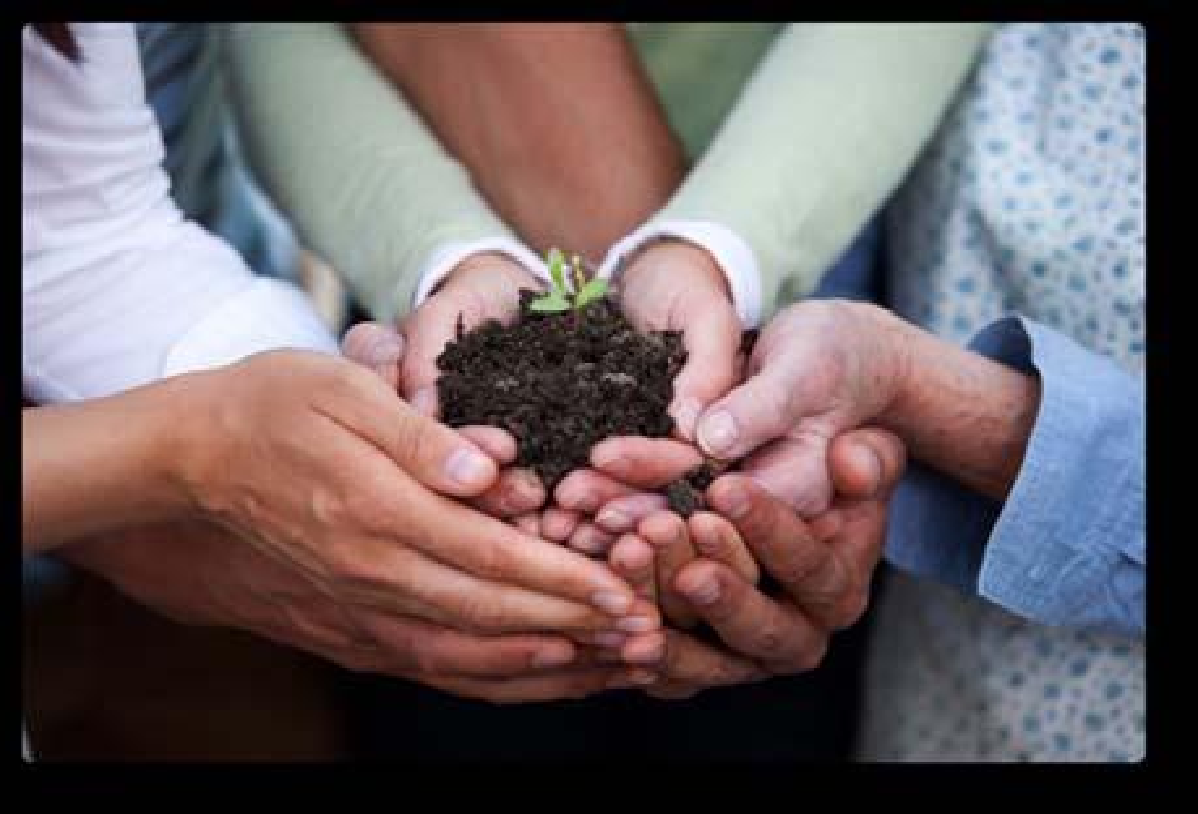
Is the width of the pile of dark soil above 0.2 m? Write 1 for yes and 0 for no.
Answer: 0
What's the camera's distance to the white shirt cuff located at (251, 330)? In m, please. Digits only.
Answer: 1.25
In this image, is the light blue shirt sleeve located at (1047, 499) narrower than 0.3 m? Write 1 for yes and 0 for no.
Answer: 1
